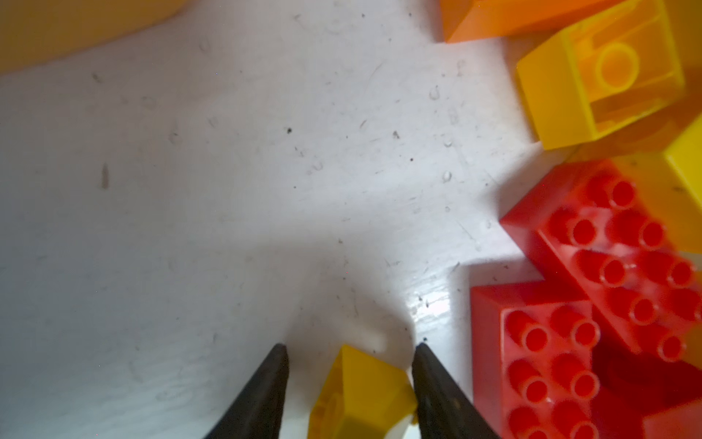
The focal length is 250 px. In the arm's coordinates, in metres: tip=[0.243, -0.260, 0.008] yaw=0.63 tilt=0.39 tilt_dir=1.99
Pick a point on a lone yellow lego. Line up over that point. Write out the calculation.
Lone yellow lego: at (364, 387)
Going straight down, the gripper lands at: (349, 354)
Error right in the image: about 0.004 m
Error up in the image: about -0.003 m
Image right, in the arm's axes = (cos(yaw), sin(yaw)) = (cos(0.63), sin(0.63)) = (0.808, 0.589)
Image up, in the arm's axes = (-sin(yaw), cos(yaw)) = (-0.589, 0.808)
Move = error right * image right + error up * image up = 0.004 * (0.808, 0.589) + (-0.003) * (-0.589, 0.808) = (0.005, 0.000) m
Goal = tip + move = (0.243, -0.260) + (0.005, 0.000) = (0.248, -0.260) m
Distance to move = sqrt(0.005^2 + 0.000^2) = 0.005 m
Lined up already (within 0.02 m)? 0.005 < 0.02, so yes
